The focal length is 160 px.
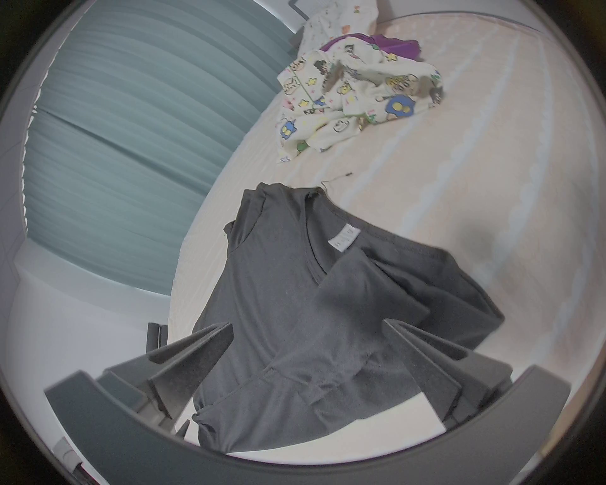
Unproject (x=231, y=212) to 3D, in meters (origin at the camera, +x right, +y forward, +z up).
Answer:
(-0.221, 0.478, 0.095)

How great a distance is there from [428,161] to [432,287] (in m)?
0.123

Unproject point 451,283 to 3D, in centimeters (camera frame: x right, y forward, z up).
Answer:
(10.5, 8.8, -2.9)

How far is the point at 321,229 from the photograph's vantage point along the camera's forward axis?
0.635 ft

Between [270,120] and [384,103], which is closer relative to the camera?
[384,103]

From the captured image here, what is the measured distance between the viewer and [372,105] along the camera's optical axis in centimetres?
16.6

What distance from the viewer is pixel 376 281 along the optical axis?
122 millimetres

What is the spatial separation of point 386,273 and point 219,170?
1.585m

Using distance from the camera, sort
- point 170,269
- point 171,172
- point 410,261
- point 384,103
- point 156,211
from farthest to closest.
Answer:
1. point 170,269
2. point 156,211
3. point 171,172
4. point 384,103
5. point 410,261

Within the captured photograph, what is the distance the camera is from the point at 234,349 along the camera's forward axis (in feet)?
0.763

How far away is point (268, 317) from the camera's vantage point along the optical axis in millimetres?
206

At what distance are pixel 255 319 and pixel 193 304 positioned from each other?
41.5 cm

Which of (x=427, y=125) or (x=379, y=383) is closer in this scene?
(x=379, y=383)

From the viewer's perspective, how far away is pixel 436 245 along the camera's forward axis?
109 millimetres

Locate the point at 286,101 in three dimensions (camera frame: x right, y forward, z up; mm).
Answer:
(-36, 286, 307)

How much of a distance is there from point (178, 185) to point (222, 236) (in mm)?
1272

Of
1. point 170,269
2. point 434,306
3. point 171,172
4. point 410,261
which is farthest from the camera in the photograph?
point 170,269

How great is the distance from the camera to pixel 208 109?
945 mm

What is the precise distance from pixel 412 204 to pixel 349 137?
15.6cm

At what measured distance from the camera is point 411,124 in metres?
0.154

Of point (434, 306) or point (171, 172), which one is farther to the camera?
point (171, 172)

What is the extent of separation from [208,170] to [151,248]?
1.159 m

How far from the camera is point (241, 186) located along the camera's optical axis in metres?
0.502
